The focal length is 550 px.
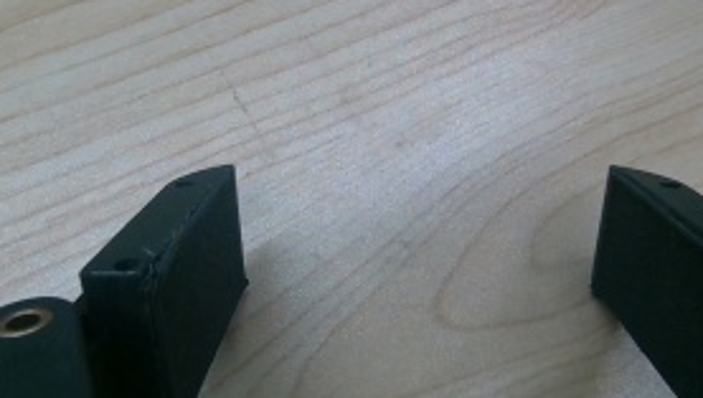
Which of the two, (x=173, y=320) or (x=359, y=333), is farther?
(x=359, y=333)

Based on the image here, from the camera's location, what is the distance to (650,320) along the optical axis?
7.8 cm

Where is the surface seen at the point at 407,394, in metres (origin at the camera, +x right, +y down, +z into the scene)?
(0.010, 0.034, 0.095)

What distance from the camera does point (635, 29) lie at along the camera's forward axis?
5.19 inches

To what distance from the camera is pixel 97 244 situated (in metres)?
0.111

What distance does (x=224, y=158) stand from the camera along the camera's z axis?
0.391ft

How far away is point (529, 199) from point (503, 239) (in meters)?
0.011

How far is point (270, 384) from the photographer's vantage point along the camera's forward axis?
97mm

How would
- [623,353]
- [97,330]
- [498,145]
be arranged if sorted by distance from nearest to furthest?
1. [97,330]
2. [623,353]
3. [498,145]

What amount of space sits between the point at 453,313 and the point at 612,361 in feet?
0.097

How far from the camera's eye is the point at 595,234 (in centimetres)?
10.7

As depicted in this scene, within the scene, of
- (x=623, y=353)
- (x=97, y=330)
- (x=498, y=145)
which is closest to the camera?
(x=97, y=330)

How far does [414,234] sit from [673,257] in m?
0.048

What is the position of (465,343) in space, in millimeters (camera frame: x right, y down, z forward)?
(21, 26, 98)

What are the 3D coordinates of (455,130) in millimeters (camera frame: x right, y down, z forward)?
(23, -15, 120)

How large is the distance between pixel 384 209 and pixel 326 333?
2.7 centimetres

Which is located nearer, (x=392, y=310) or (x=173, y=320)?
(x=173, y=320)

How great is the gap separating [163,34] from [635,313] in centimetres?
11.9

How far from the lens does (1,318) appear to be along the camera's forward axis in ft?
0.208

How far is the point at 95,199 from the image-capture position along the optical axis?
0.379ft

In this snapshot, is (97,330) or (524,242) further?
(524,242)

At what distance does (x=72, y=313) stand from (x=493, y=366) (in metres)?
0.067

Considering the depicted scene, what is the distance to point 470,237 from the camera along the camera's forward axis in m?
0.108
